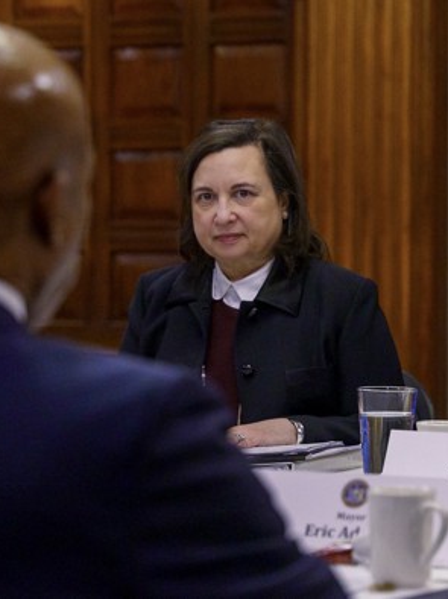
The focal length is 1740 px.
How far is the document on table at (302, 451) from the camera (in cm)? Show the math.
Edges: (244, 455), (350, 445)
True span: about 18.9 cm
Span in the image = sqrt((350 - 244)^2 + (455 - 445)^2) = 106 px
Depth = focal length * true span / span in the image = 1740 * 18.9 / 106 = 310.2 cm
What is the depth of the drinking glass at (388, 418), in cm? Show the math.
Edges: (379, 386), (379, 474)
True span: about 14.2 cm
Span in the image = 474 - 386 = 88 px
Depth = focal length * true span / span in the image = 1740 * 14.2 / 88 = 280.8 cm
